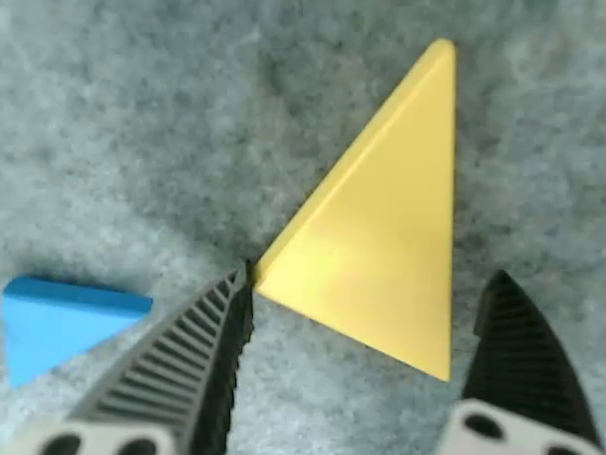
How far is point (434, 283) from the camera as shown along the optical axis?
0.360 ft

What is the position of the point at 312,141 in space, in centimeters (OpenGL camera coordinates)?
(0.2, 1.8, -9.5)

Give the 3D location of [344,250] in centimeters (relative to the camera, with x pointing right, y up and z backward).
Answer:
(0.9, -0.5, -10.3)

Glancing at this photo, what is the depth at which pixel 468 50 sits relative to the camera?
87 mm

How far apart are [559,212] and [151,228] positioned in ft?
0.315

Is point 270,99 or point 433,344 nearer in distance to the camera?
point 270,99

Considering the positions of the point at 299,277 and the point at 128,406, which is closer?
the point at 128,406

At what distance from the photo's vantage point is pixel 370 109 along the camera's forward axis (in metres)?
0.092

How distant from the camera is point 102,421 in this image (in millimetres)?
74

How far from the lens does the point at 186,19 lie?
7.8 centimetres

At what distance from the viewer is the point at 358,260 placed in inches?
4.12

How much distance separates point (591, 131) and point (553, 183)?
13 millimetres

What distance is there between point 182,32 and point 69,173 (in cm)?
3.8

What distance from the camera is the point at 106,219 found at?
0.099 meters

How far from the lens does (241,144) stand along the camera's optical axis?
94 mm

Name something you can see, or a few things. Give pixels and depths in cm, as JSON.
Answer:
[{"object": "yellow triangle", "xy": [381, 243], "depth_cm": 10.3}, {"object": "light blue triangle", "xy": [57, 318], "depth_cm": 10.1}]

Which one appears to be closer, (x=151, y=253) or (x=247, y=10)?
(x=247, y=10)
